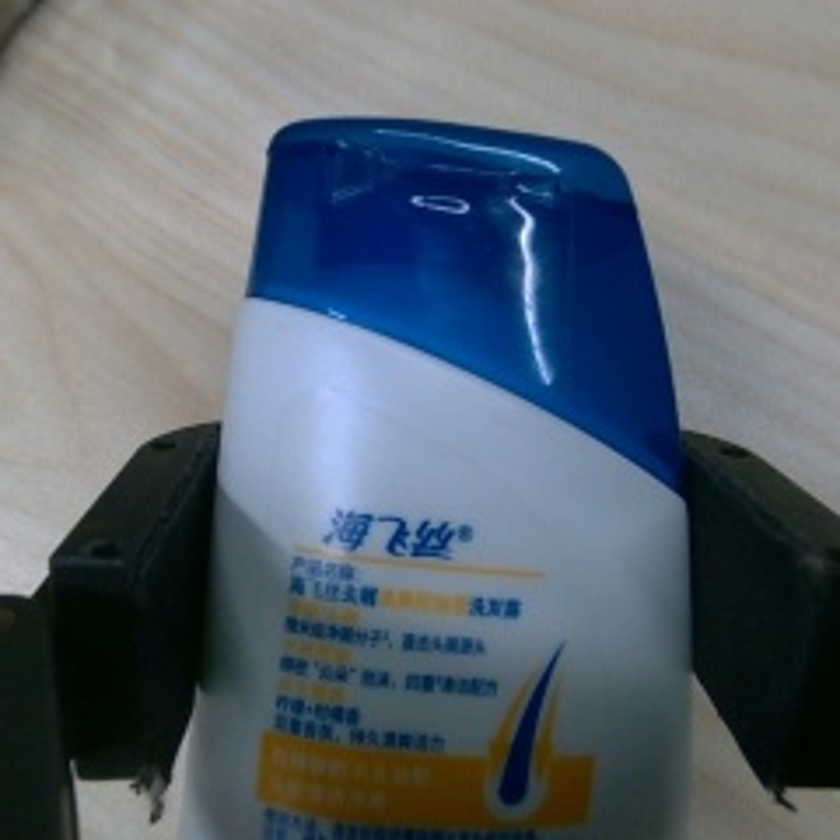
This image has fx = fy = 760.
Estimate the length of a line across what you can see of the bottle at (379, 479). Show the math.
True size ≈ 4.9 cm
Edge pixels: (218, 479), (677, 479)
Apparent size = 677 − 218 = 459 px
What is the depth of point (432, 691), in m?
0.07
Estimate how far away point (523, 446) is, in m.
0.08
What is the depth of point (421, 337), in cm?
7.8
